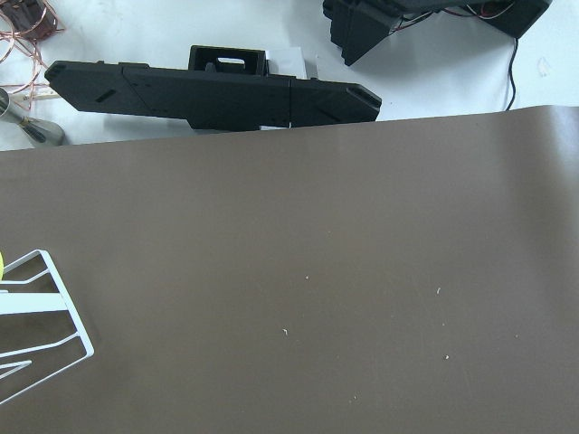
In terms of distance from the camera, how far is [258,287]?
469 mm

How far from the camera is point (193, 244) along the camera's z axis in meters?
0.477

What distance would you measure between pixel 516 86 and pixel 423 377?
44.8 cm

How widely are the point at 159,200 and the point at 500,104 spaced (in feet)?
1.642

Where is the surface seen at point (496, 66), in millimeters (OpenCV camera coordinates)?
(308, -229, 628)

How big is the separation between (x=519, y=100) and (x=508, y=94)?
1.8 cm

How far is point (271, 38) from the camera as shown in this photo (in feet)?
2.064

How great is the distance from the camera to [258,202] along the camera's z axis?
19.10 inches

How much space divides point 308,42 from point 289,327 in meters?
0.418

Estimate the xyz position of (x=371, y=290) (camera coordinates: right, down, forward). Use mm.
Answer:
(91, 80, 469)

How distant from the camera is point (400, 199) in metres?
0.486

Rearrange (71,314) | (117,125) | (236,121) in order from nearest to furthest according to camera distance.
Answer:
(71,314), (236,121), (117,125)

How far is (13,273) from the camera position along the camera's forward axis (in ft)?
1.537

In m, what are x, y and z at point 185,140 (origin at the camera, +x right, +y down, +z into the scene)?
(-0.124, -0.093, 0.497)

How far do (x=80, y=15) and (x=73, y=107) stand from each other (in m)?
0.179

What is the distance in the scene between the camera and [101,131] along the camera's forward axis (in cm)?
60.3

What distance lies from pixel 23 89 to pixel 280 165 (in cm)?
41.3

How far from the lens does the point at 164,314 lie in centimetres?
46.4

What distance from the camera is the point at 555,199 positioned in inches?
19.15

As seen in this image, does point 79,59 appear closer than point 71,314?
No

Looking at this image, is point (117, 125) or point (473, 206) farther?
point (117, 125)

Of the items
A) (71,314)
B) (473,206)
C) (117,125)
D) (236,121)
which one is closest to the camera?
(71,314)

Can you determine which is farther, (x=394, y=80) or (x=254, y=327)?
(x=394, y=80)
